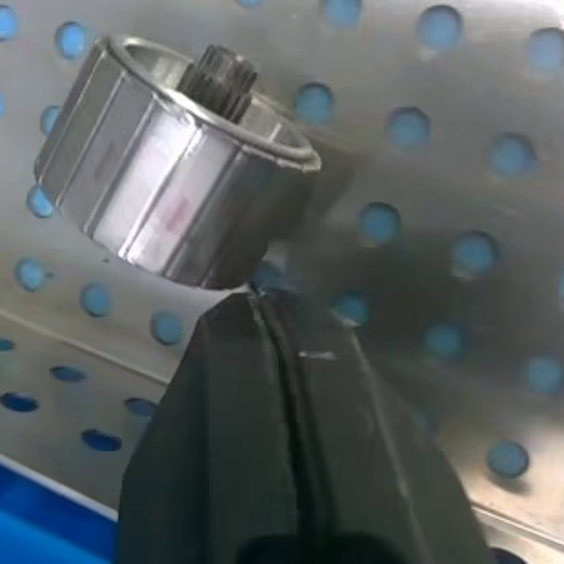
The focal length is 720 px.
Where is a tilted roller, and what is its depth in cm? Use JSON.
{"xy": [177, 157], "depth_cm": 8.5}
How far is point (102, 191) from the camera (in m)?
0.09
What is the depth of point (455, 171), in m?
0.11
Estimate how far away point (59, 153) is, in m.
0.09
